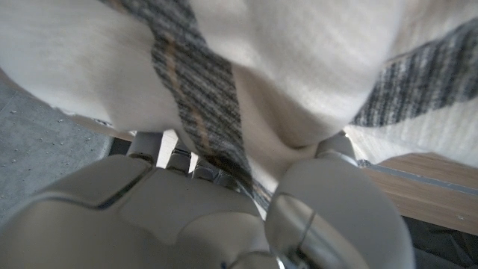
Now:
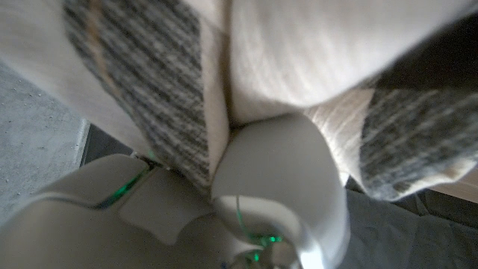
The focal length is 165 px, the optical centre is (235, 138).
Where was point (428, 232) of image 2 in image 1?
out of view
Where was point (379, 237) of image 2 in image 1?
out of view
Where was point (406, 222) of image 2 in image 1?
out of view
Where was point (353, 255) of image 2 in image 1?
out of view
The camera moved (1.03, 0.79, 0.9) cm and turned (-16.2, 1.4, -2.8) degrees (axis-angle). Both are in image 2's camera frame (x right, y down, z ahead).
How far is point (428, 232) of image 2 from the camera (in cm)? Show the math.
In image 1: out of view, so can't triangulate
Depth ≈ 55.4 cm
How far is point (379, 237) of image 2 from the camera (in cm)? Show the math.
In image 1: out of view, so can't triangulate
Depth ≈ 56.7 cm
